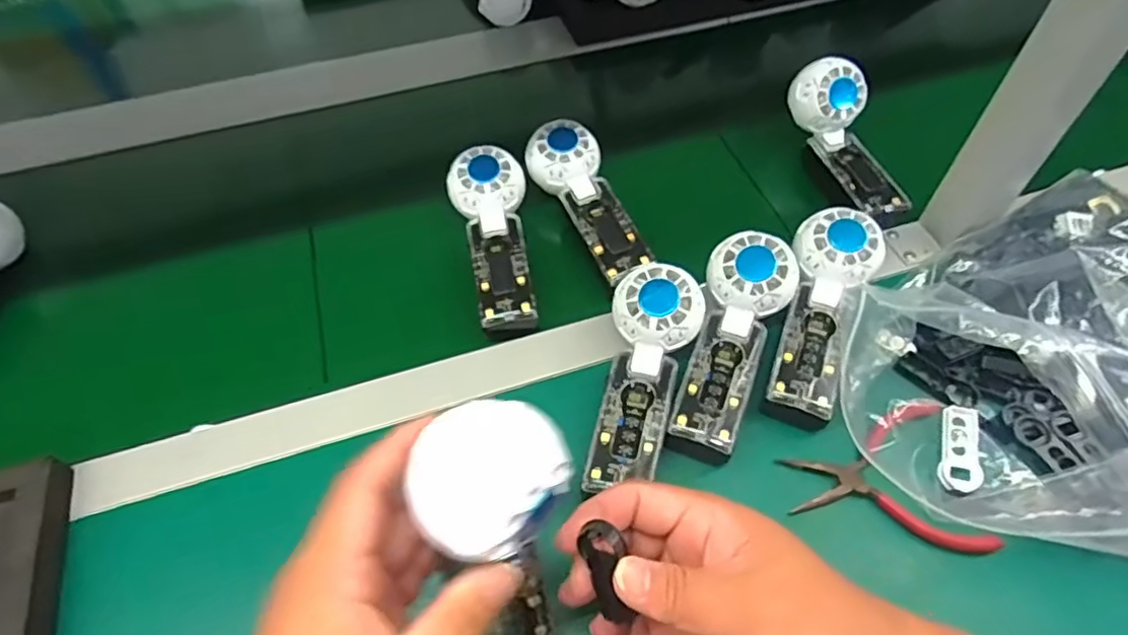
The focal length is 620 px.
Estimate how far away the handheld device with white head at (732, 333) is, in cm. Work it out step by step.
Edge pixels: (770, 234), (684, 454)
Actual size across the line of sight ≈ 16.3 cm
Size in the image = √((770 - 684)² + (454 - 234)²) = 236 px
Depth = focal length · actual size / size in the image = 620 · 16.3 / 236 = 42.8 cm
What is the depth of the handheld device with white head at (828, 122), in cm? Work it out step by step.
Edge pixels: (823, 57), (883, 225)
Actual size across the line of sight ≈ 15.7 cm
Size in the image = √((883 - 823)² + (225 - 57)²) = 178 px
Depth = focal length · actual size / size in the image = 620 · 15.7 / 178 = 54.7 cm
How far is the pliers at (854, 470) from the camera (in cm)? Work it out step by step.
Edge pixels: (791, 468), (939, 404)
Actual size across the line of sight ≈ 10.4 cm
Size in the image = √((939 - 791)² + (468 - 404)²) = 161 px
Depth = focal length · actual size / size in the image = 620 · 10.4 / 161 = 40.0 cm
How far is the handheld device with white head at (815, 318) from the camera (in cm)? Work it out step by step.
Edge pixels: (853, 209), (781, 420)
Actual size across the line of sight ≈ 16.0 cm
Size in the image = √((853 - 781)² + (420 - 209)²) = 223 px
Depth = focal length · actual size / size in the image = 620 · 16.0 / 223 = 44.5 cm
